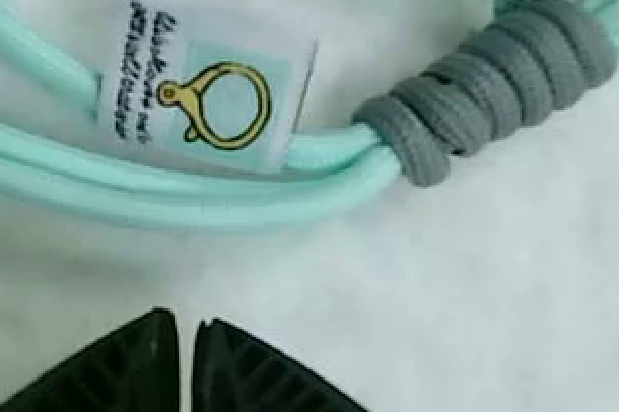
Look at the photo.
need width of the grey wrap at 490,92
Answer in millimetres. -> Around 17 mm across.
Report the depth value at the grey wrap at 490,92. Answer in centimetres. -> It's roughly 14.2 cm from the lens.
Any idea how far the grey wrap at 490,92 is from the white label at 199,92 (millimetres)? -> ~45 mm
